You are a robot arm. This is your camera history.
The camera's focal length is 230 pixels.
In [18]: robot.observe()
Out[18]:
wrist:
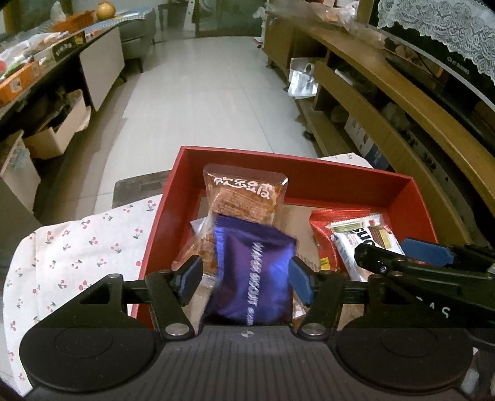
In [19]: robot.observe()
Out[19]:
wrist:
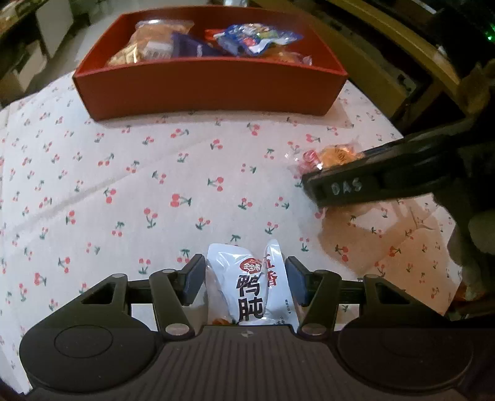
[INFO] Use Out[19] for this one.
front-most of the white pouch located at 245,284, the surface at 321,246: The white pouch located at 245,284.
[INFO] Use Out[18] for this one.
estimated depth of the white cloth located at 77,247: 21.9 cm.
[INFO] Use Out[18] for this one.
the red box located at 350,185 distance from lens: 25.7 cm.
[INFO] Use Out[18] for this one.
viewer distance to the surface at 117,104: 94.1 cm.
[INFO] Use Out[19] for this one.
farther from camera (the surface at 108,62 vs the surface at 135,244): The surface at 108,62.
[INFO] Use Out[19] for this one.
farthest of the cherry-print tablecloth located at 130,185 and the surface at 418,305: The cherry-print tablecloth located at 130,185.
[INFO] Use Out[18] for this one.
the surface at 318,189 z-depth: 26.8 cm.
